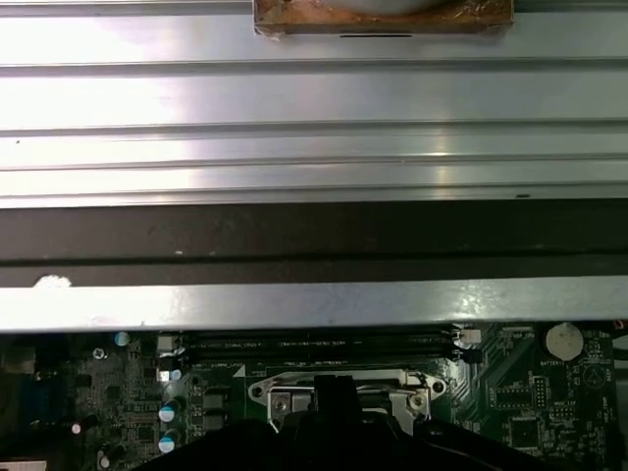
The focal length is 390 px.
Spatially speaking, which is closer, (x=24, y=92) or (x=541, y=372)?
(x=541, y=372)

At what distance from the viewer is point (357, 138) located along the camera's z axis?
0.242 meters

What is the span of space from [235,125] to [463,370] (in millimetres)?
192

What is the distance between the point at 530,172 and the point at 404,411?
0.166 metres

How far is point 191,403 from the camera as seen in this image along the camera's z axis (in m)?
0.200

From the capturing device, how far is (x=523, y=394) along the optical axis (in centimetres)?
20.4

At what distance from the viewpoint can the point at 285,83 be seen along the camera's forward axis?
0.240m

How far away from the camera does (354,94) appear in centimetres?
24.1

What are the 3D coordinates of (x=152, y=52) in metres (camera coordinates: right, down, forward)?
(-0.098, -0.115, 0.238)

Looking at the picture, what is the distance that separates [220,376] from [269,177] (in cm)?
11.9

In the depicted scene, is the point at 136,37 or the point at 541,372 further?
the point at 136,37

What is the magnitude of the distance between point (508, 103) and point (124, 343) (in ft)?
0.864

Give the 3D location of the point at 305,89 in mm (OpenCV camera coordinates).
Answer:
(-4, -93, 240)

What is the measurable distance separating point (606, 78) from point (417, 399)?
23.3 cm

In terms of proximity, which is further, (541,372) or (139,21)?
(139,21)

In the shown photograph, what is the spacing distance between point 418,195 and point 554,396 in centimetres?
13.3

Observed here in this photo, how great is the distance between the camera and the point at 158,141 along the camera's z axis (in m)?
0.239

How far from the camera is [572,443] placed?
0.663ft

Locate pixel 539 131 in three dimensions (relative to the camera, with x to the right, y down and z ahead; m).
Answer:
(0.144, -0.068, 0.245)

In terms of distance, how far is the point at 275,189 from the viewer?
242 mm

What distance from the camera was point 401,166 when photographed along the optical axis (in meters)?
0.244
